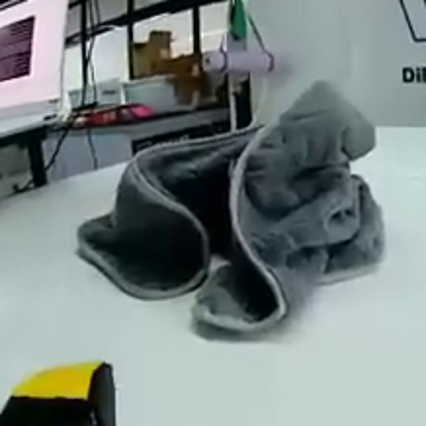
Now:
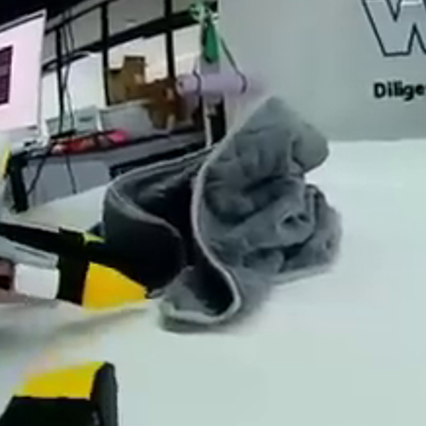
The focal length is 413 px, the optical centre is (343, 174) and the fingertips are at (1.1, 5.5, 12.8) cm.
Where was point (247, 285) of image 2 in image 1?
[291, 288]
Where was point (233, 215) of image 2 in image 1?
[276, 209]
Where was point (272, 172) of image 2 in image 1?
[319, 163]
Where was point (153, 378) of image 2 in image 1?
[174, 381]
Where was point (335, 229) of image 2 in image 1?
[379, 225]
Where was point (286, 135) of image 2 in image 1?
[336, 124]
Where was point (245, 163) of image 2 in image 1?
[292, 152]
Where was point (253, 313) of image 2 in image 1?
[296, 319]
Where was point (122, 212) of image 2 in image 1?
[141, 193]
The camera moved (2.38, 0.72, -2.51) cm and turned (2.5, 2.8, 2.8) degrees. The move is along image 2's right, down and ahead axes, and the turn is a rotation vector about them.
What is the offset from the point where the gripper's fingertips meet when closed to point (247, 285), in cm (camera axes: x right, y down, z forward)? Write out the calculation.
Match in image 1: (291, 288)
Lens distortion: too large to triangulate
Estimated depth ≈ 26.2 cm
Right of the camera ≈ -6.4 cm
Down from the camera ≈ 7.4 cm
Offset = (right, down, depth) - fingertips = (-6.4, 7.4, 26.2) - (1.1, 5.5, 12.8) = (-7.5, 1.9, 13.4) cm
Between the fingers? no
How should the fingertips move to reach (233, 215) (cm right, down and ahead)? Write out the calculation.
Match in image 1: (276, 209)
Lens distortion: too large to triangulate
Estimated depth ≈ 30.1 cm
Right of the camera ≈ -8.2 cm
Down from the camera ≈ 3.1 cm
Offset = (right, down, depth) - fingertips = (-8.2, 3.1, 30.1) - (1.1, 5.5, 12.8) = (-9.3, -2.4, 17.3) cm
Between the fingers? no
